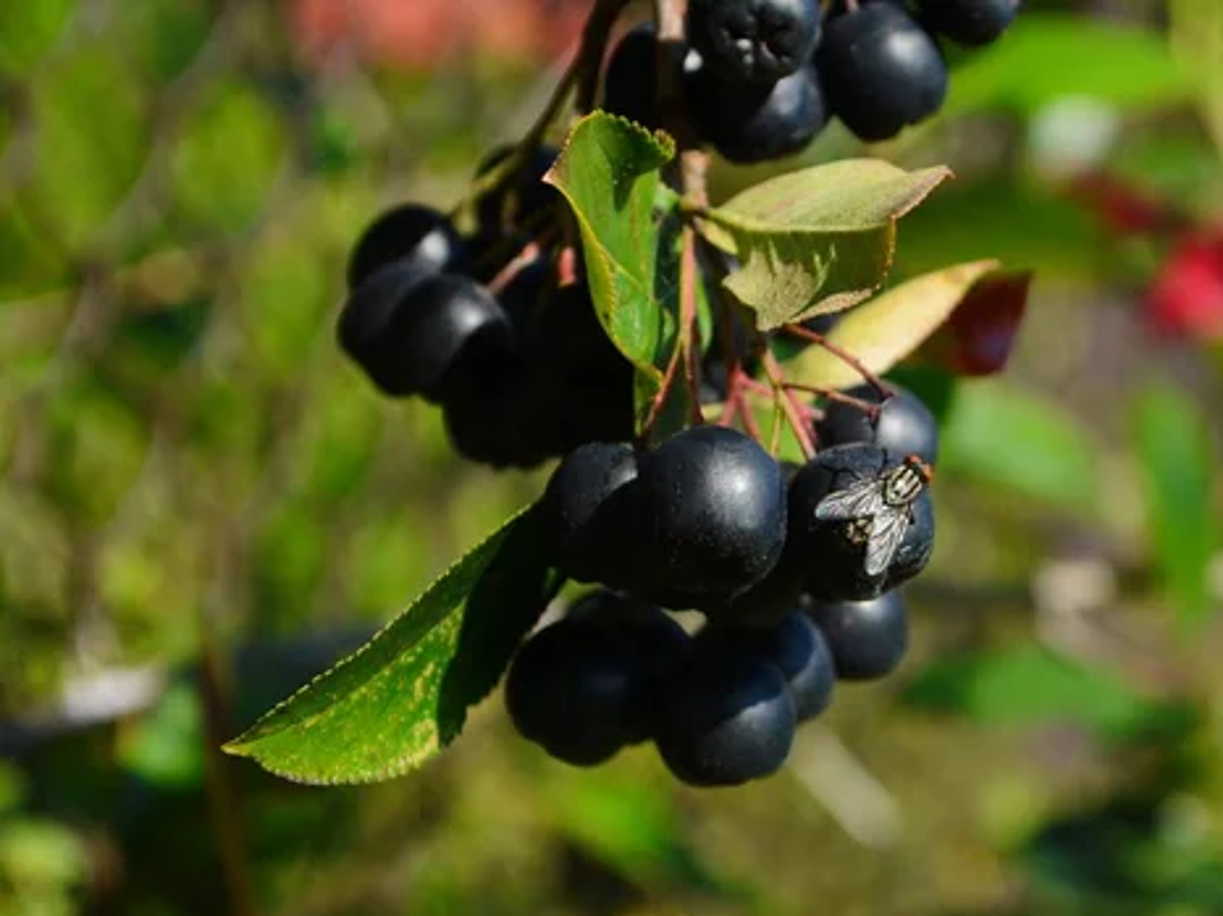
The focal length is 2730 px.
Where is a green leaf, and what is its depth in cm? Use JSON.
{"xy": [413, 670], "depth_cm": 16.0}
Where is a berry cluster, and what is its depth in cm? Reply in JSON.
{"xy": [738, 573], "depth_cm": 15.2}
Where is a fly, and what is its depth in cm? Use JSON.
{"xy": [877, 510], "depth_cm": 15.2}
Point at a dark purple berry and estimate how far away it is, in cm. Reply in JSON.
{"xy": [725, 717], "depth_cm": 16.2}
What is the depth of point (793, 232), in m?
0.15
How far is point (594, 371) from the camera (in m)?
0.17
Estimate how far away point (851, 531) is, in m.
0.15
